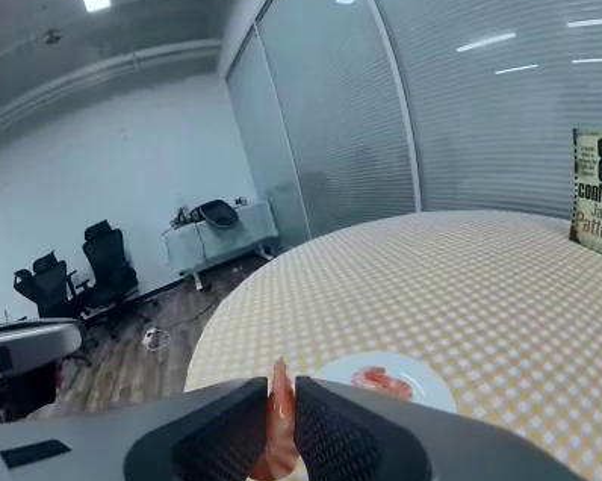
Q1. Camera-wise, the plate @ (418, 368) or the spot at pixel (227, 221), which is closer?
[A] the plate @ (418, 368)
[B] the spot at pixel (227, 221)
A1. A

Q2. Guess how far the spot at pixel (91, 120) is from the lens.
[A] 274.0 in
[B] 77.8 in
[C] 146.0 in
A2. B

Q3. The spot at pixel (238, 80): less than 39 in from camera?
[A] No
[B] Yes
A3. A

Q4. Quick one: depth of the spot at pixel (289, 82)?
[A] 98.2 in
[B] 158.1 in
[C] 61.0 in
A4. C

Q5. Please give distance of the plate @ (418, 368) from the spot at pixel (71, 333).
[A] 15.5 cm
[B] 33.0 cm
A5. B

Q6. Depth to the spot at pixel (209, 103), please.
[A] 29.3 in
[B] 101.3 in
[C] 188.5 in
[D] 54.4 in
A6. B

